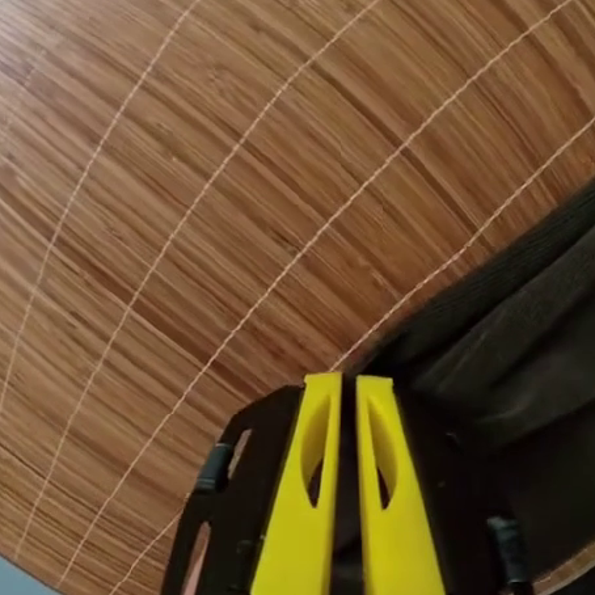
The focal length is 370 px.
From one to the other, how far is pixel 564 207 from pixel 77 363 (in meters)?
0.321

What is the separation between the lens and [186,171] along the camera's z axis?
192 millimetres

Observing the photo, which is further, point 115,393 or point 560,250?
point 115,393

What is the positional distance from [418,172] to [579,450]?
217 mm

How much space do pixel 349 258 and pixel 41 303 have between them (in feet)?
0.673

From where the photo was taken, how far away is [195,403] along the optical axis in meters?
0.239

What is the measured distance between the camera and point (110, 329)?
0.743 feet

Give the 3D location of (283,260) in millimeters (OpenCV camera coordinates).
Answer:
(-8, -20, 203)

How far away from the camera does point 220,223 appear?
0.199 metres

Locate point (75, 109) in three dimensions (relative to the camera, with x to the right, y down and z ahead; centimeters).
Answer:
(-12.8, -11.3, 18.5)

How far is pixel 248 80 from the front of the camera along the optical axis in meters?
0.174

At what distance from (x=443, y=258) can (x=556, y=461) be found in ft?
0.553

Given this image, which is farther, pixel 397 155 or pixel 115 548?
pixel 115 548

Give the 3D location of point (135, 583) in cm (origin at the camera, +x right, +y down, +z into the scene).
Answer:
(-19.4, 29.8, 30.7)

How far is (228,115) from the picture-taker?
181mm

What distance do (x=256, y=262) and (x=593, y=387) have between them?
8.19 inches

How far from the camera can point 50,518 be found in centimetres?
29.5

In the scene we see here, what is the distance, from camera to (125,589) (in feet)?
1.014

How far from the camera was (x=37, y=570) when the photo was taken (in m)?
0.314

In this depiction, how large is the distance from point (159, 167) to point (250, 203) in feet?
0.180

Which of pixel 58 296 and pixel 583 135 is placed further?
pixel 58 296
